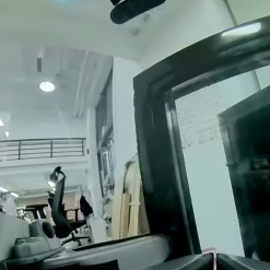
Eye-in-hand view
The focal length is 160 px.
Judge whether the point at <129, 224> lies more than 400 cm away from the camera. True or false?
false
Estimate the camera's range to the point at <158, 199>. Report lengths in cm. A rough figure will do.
About 16 cm from the camera.
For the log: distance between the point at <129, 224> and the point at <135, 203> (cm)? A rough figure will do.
I'd say 25 cm.
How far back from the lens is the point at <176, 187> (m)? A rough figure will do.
Close to 0.15 m.
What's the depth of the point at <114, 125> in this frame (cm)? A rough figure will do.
301 cm from the camera.
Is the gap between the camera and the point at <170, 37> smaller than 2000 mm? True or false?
true
